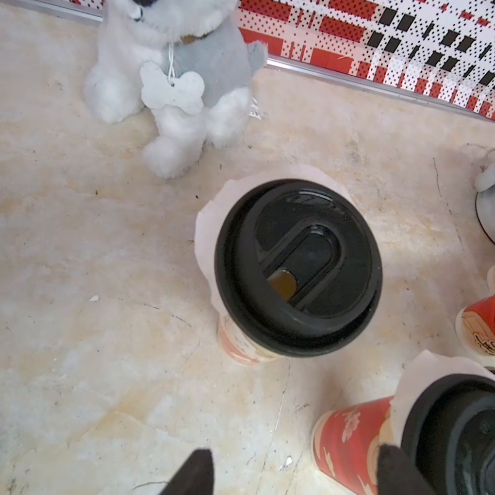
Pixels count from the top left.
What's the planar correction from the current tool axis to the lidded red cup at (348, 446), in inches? right by 1.5 inches, down by 4.4 inches
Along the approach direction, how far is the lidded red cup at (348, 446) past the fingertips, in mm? 91 millimeters
